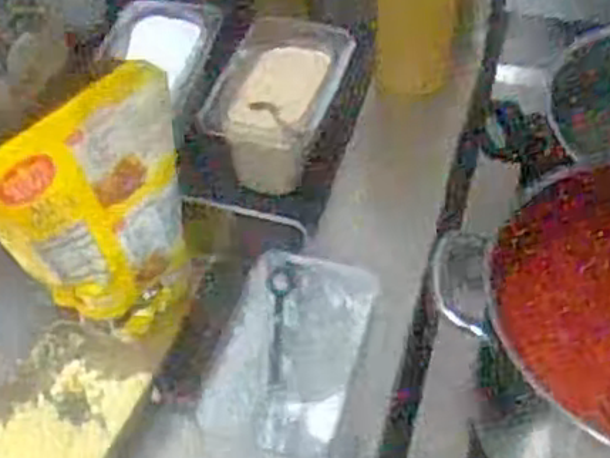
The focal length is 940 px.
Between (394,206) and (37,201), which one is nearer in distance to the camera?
(37,201)

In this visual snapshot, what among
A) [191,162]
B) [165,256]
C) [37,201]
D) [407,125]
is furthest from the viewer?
[407,125]

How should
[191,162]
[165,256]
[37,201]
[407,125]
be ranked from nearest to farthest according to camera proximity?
[37,201] → [165,256] → [191,162] → [407,125]

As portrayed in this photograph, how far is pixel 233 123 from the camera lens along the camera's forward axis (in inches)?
32.08

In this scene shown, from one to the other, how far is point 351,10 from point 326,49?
0.060 m

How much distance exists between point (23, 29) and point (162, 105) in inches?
14.47

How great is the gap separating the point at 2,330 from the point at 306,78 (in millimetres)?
370

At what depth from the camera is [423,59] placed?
0.919 metres

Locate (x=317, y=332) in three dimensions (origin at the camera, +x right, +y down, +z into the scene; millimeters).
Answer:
(8, 70, 645)

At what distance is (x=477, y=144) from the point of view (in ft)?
2.923

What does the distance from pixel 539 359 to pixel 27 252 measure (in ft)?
1.259

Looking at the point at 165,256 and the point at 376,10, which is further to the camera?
the point at 376,10

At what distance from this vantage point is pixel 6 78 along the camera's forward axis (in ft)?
3.074

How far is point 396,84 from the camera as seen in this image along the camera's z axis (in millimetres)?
925

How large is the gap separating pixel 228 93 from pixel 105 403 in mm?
291

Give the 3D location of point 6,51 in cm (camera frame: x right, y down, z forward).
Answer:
(-30.6, -18.2, 94.8)

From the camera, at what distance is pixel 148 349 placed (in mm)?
753

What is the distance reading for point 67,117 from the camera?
2.041 ft

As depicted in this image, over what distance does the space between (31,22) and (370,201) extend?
0.395 metres

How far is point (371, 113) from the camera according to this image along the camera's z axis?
0.929 metres

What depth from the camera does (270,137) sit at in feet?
2.675

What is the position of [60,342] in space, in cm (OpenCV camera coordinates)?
(-19.0, 8.8, 72.8)
